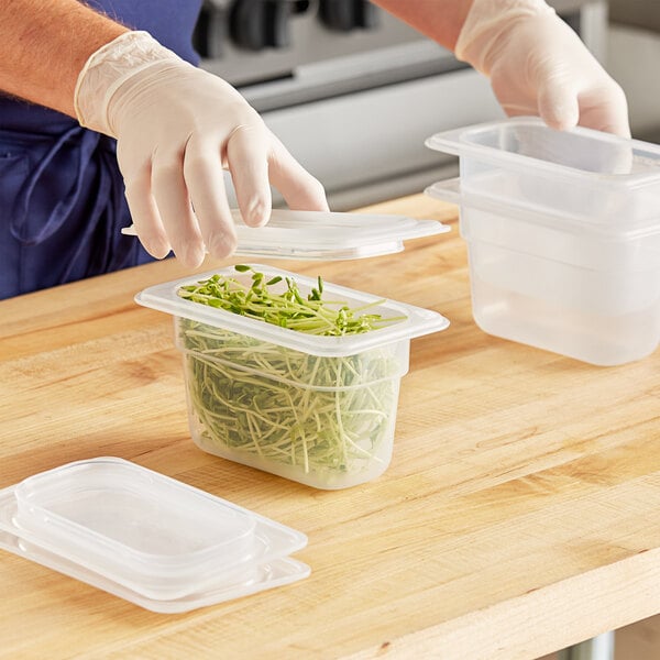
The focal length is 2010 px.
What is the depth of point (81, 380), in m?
1.272
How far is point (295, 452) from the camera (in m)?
1.109
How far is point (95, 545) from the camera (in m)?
1.017
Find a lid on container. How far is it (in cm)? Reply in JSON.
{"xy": [326, 235], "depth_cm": 110.6}
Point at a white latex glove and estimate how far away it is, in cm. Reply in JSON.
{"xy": [185, 149], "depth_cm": 115.0}
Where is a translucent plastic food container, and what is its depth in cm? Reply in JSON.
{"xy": [293, 384], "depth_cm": 108.9}
